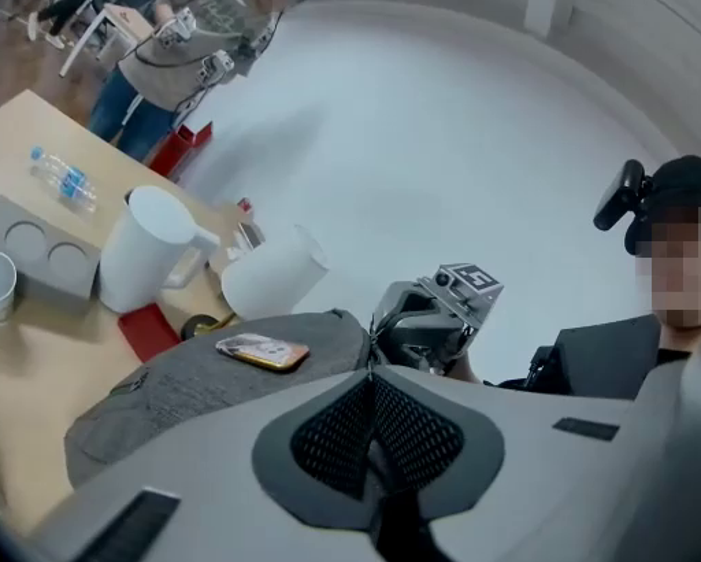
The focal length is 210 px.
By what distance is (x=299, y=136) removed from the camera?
98.3cm

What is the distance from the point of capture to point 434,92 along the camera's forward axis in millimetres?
760

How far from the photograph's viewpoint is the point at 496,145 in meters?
0.642

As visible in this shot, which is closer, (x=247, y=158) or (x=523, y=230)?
(x=523, y=230)

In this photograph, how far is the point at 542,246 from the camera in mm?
561

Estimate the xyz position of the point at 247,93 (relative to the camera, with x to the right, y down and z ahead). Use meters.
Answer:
(-0.934, -1.567, 1.286)

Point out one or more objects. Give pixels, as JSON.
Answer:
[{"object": "grey bag", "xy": [170, 398]}, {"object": "small yellow label", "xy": [263, 351]}, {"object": "grey tray", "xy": [26, 247]}, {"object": "water bottle", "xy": [62, 176]}, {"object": "white jug", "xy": [149, 251]}]

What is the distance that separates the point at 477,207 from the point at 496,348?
20.09 inches

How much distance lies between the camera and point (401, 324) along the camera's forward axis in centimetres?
18.0

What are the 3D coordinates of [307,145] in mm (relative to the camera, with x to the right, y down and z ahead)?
(-239, -701, 951)

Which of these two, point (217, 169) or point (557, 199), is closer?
point (557, 199)

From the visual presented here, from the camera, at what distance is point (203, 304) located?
1.769 ft

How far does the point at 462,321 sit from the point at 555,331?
66.1cm

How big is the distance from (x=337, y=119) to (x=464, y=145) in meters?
0.672

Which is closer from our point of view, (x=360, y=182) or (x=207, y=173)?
(x=360, y=182)

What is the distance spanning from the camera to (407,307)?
241 millimetres

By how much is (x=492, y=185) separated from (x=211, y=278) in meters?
1.058

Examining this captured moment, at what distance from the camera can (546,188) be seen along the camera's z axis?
56.1cm
